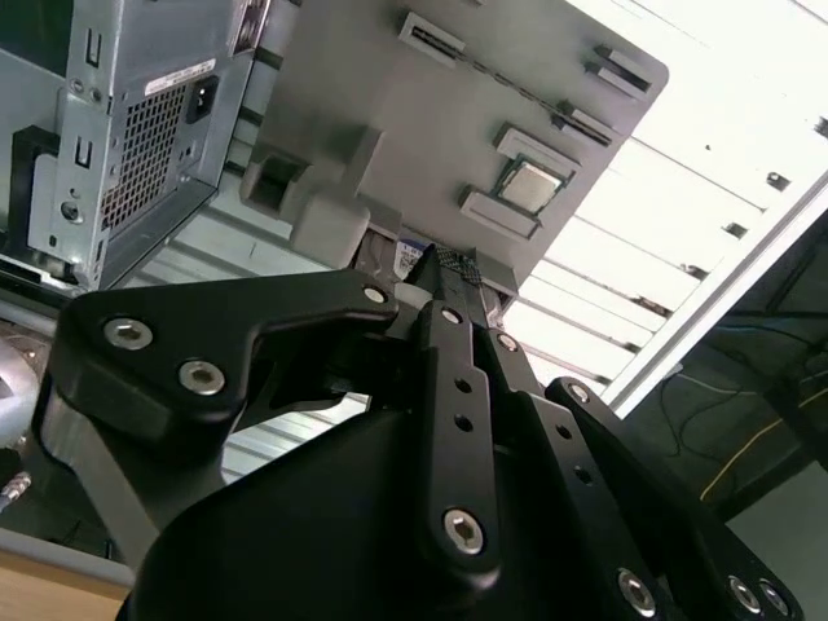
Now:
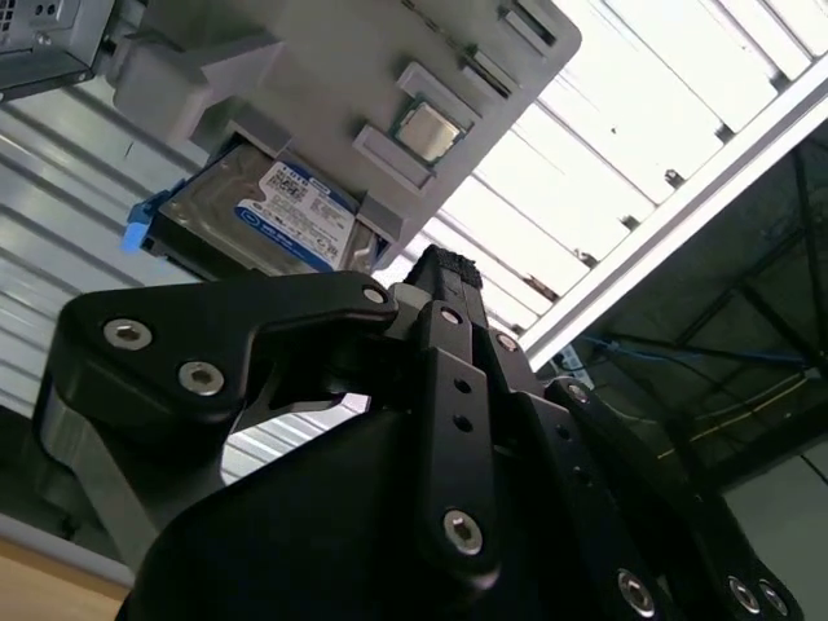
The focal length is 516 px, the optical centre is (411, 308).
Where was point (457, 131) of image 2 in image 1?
[559, 181]
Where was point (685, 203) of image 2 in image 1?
[792, 204]
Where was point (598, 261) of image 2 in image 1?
[707, 272]
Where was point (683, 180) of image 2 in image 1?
[787, 181]
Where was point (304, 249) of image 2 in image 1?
hidden
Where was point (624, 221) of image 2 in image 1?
[728, 229]
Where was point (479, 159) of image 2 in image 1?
[579, 202]
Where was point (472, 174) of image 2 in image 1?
[575, 215]
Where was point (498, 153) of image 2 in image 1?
[597, 191]
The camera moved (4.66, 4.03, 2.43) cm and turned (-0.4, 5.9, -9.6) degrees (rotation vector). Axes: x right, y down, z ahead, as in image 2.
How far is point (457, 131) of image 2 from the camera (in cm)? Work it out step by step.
Match in image 1: (559, 181)
Lens distortion: small
Corrected for the turn = (559, 181) rotated by (0.4, -5.9, 9.6) degrees = (522, 202)
Parallax in y = 202 − 131 = 71 px
Pixels from centre = 202 − 308 = -106 px
Depth = (focal length × move down − pixels from centre × move ahead) ÷ parallax = (516 × 4.03 − (-106) × 2.43) ÷ 71 = (2079.48 − (-257.58)) ÷ 71 = 2337.06 ÷ 71 = 32.9 cm
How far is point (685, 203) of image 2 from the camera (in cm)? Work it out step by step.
Match in image 1: (792, 204)
Lens distortion: small
Corrected for the turn = (792, 204) rotated by (0.4, -5.9, 9.6) degrees = (727, 264)
Parallax in y = 264 − 203 = 61 px
Pixels from centre = 264 − 308 = -44 px
Depth = (focal length × move down − pixels from centre × move ahead) ÷ parallax = (516 × 4.03 − (-44) × 2.43) ÷ 61 = (2079.48 − (-106.92)) ÷ 61 = 2186.4 ÷ 61 = 35.8 cm
